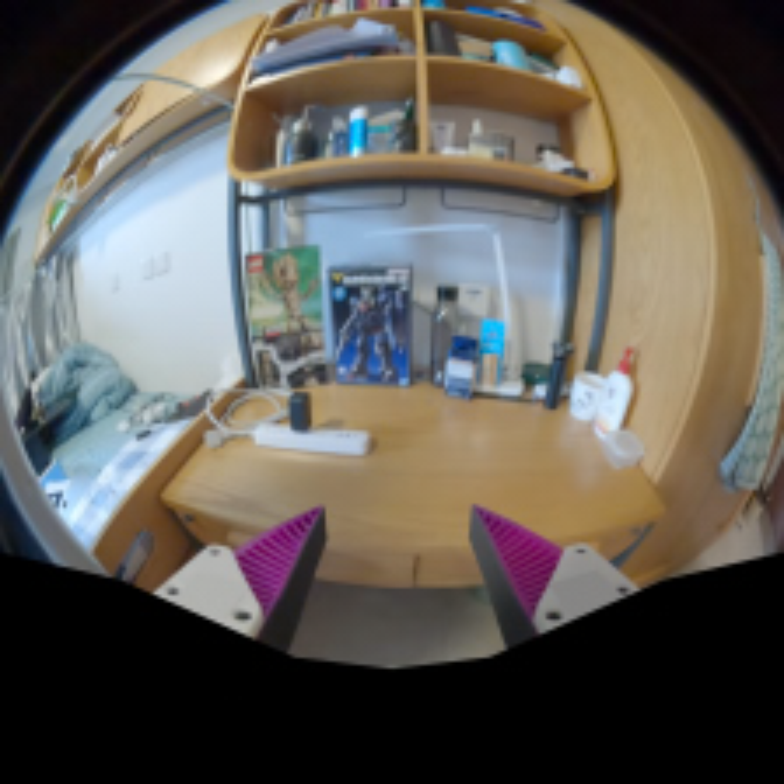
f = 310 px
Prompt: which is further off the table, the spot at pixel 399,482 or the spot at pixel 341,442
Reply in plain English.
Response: The one that's higher is the spot at pixel 341,442.

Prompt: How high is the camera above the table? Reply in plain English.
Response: The lens's height over the table is 0.342 metres.

